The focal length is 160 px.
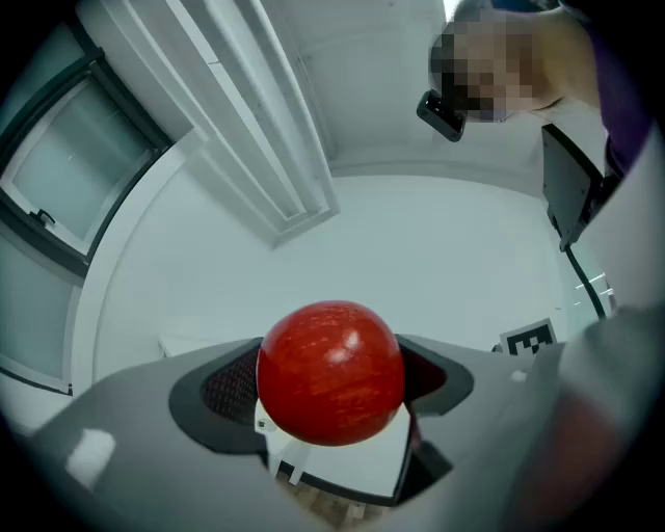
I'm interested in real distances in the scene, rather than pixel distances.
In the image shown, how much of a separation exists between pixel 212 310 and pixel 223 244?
0.426m

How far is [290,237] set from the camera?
1.373m

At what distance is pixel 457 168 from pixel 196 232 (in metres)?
2.280

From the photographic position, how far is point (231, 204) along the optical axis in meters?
0.894

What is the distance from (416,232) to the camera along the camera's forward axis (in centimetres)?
102.1

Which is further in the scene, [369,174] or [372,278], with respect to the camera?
[369,174]

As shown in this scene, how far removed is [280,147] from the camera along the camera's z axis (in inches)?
32.45

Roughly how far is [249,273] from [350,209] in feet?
3.185

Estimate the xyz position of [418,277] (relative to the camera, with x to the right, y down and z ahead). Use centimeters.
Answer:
(53.4, 8.3, 89.7)

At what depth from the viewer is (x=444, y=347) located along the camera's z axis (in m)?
0.069

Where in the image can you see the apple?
[330,373]

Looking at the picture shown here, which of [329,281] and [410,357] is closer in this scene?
[410,357]

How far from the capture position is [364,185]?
1384 millimetres

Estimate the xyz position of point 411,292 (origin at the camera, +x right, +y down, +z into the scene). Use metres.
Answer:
(0.481, 0.168, 0.874)

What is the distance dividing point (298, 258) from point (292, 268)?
98mm

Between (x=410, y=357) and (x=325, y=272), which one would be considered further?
(x=325, y=272)

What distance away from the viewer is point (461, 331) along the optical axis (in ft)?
2.266

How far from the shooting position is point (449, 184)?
1112mm
